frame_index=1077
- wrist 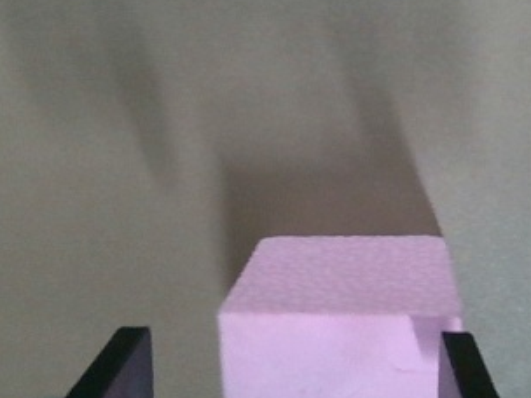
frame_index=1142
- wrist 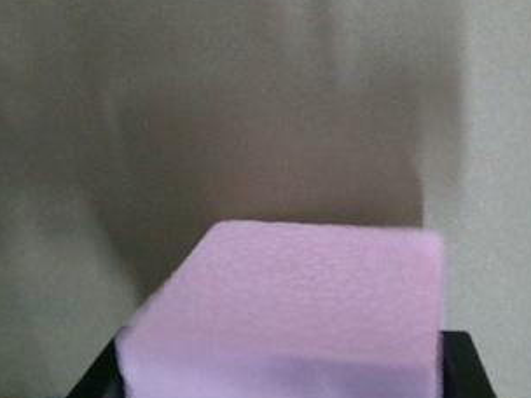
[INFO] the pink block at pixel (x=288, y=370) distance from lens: 126 millimeters.
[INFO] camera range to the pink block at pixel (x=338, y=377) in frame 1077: 179 millimeters.
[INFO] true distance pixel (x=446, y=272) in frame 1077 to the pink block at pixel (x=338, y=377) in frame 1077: 43 millimeters.
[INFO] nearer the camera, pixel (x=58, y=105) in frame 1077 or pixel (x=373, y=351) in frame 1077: Pixel (x=373, y=351) in frame 1077.
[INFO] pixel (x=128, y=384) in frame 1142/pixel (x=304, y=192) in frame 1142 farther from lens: Pixel (x=304, y=192) in frame 1142.
